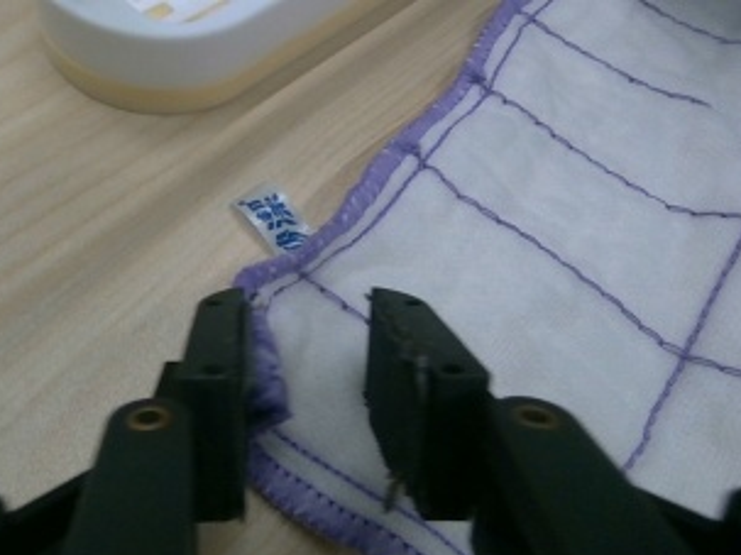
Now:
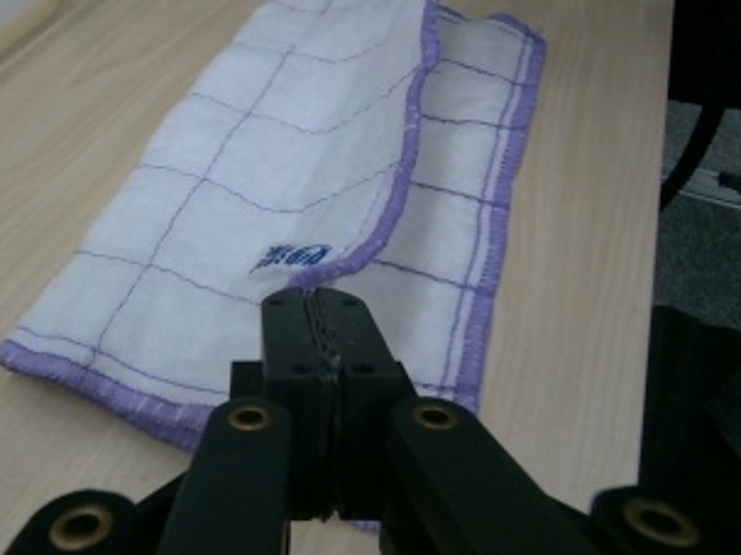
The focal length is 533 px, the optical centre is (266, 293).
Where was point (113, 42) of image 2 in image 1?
[533, 30]
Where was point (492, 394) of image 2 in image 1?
out of view
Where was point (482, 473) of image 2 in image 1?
on the gripper
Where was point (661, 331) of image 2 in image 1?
out of view
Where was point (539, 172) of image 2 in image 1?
out of view
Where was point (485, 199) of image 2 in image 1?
out of view
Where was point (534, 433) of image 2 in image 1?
out of view
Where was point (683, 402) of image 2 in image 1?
out of view
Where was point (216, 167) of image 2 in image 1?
[721, 323]
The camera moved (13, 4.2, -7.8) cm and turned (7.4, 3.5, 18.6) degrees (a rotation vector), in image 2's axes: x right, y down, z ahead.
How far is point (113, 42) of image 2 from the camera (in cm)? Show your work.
Same point in image 1: (533, 30)
Lens distortion: small
Corrected for the turn = (533, 30) rotated by (-7.4, -3.5, -18.6) degrees = (401, 56)
Disparity in x = 401 − 113 = 288 px
Pixels from centre = 401 − 266 = 135 px
Depth = (focal length × move right − pixels from centre × move ahead) / disparity = (533 × 13 − 135 × (-7.8)) / 288 = (6929 − (-1053)) / 288 = 7982 / 288 = 27.7 cm
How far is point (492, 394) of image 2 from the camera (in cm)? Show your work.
Same point in image 1: out of view, so can't triangulate
Estimated depth ≈ 16.7 cm
